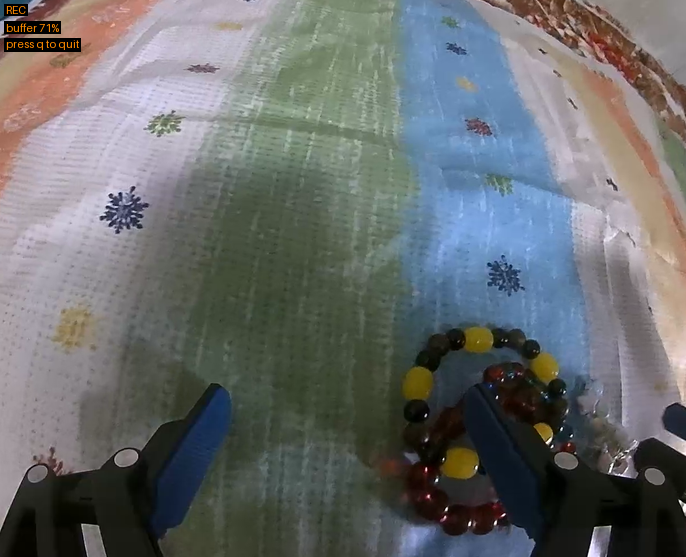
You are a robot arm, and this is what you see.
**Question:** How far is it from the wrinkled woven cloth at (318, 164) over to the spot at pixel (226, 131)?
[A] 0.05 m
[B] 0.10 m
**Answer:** [A] 0.05 m

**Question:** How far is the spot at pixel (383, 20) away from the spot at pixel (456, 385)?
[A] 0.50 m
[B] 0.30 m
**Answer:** [B] 0.30 m

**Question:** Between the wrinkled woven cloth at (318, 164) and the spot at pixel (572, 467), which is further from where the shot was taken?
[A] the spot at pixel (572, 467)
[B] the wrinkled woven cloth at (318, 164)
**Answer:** [B] the wrinkled woven cloth at (318, 164)

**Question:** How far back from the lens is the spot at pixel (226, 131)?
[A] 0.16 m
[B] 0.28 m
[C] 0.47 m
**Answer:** [A] 0.16 m

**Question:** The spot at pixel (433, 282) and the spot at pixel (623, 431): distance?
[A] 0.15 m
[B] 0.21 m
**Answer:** [A] 0.15 m

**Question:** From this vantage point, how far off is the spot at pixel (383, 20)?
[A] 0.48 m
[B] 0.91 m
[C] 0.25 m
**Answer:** [C] 0.25 m

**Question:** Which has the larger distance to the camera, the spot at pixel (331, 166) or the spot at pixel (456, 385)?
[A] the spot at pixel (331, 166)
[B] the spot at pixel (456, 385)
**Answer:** [A] the spot at pixel (331, 166)

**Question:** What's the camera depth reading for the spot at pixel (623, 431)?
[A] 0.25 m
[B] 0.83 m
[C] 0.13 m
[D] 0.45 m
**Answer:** [C] 0.13 m

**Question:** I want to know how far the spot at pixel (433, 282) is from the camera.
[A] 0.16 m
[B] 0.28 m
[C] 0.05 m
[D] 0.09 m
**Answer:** [A] 0.16 m

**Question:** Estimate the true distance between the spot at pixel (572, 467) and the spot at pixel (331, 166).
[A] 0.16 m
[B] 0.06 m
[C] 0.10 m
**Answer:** [A] 0.16 m

